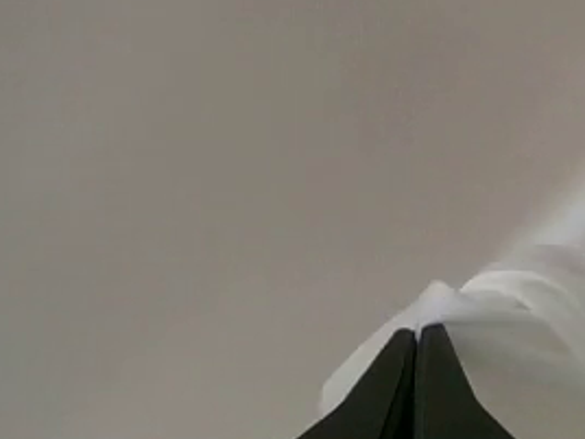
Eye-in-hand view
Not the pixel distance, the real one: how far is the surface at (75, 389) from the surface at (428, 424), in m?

Estimated: 0.338 m.

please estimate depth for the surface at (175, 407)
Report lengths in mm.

Somewhere near 435 mm.

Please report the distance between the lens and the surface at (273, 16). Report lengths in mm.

328 mm from the camera.

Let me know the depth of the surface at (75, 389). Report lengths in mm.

Looks like 412 mm.

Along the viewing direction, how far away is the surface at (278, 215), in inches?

Roughly 15.1 in from the viewpoint.

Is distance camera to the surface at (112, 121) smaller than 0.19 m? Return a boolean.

False

